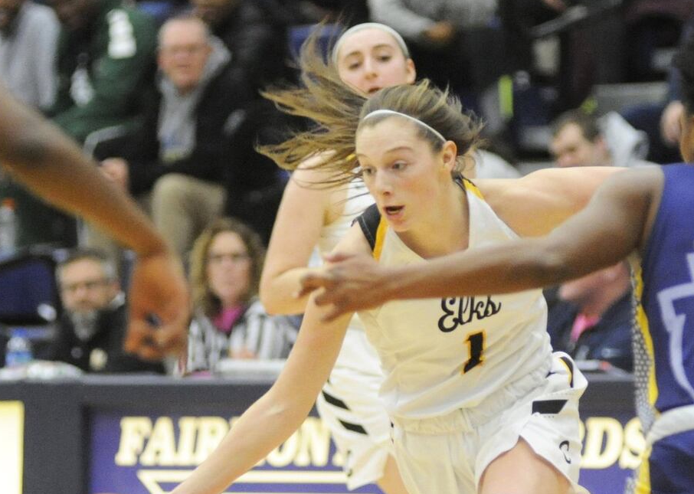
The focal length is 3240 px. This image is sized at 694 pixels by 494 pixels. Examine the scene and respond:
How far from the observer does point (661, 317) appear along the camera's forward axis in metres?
6.21

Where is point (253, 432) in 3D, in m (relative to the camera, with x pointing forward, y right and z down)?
(7.92, -0.23, 0.45)

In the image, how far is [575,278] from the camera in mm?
5882

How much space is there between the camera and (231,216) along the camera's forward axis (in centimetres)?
1707

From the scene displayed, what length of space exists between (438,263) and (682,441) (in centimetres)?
67

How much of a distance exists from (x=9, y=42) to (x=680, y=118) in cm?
1332

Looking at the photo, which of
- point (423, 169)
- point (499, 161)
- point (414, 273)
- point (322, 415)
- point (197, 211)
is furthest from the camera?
point (197, 211)

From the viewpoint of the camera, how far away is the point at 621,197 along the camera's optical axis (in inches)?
243

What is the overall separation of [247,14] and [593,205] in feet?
39.5

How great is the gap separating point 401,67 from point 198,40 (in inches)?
299

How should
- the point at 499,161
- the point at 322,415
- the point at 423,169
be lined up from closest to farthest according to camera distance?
the point at 423,169 → the point at 322,415 → the point at 499,161

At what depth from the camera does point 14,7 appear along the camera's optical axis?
780 inches

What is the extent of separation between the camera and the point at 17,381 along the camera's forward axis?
13.2 metres

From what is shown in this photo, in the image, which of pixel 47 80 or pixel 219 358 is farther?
pixel 47 80

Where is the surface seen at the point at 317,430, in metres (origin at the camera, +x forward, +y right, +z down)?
(12.45, -0.11, 0.71)

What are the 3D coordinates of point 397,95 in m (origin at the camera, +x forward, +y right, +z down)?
(8.10, 0.13, -0.38)

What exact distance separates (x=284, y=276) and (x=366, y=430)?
713mm

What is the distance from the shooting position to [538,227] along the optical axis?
8.34 metres

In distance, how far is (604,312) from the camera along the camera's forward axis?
13.2 m

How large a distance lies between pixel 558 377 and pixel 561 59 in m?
9.33

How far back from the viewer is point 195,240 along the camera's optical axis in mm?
17097

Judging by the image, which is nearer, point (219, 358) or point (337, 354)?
point (337, 354)

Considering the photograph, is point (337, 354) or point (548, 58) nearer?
point (337, 354)
